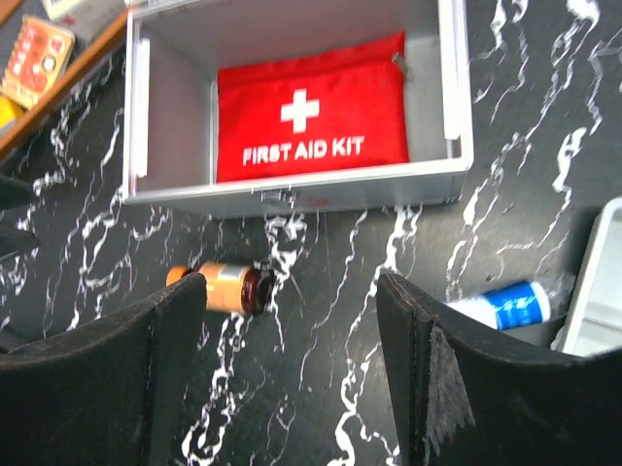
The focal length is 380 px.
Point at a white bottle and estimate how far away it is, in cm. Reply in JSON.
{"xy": [526, 303], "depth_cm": 27.9}
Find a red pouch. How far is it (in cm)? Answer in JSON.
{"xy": [325, 112], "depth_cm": 33.2}
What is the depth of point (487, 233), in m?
0.319
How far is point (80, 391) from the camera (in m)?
0.063
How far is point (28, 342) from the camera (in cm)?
47.1
